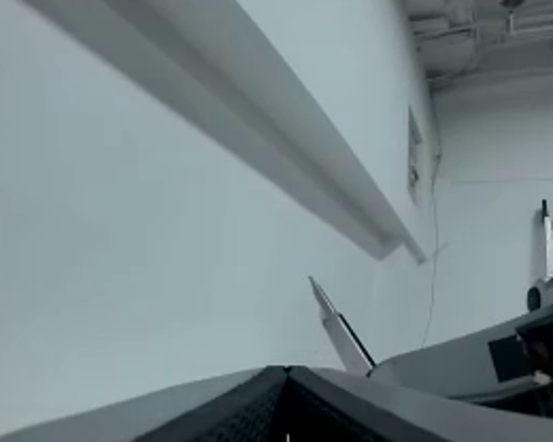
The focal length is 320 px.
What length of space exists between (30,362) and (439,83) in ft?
10.953

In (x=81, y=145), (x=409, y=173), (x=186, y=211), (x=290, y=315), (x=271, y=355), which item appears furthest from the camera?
(x=409, y=173)

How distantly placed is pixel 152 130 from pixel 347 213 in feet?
3.249

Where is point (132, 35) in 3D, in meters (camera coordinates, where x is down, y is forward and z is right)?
(-0.333, 0.501, -0.260)

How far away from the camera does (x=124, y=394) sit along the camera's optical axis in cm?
50.3

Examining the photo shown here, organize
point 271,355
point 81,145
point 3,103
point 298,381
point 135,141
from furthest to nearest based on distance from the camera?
point 271,355, point 135,141, point 81,145, point 3,103, point 298,381

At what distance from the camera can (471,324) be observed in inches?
79.49

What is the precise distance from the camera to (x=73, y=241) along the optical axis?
1.444 feet

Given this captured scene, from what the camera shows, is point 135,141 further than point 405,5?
No

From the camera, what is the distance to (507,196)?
7.099 feet

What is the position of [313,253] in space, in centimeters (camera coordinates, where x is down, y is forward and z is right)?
(11.6, 111.5, 13.0)

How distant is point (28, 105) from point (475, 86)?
10.814ft

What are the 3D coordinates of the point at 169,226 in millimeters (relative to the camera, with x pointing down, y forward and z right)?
(11, 596, -205)

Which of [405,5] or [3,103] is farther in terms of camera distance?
[405,5]

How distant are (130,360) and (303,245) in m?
0.653

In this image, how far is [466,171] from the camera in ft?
7.890

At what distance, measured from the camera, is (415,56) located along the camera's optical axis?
2217mm

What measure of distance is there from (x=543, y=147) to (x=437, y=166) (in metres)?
0.908

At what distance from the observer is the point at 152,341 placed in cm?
56.0

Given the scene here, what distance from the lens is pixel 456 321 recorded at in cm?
207.8

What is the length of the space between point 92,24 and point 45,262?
383 mm

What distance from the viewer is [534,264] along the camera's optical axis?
191.0 centimetres

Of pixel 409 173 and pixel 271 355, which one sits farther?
pixel 409 173
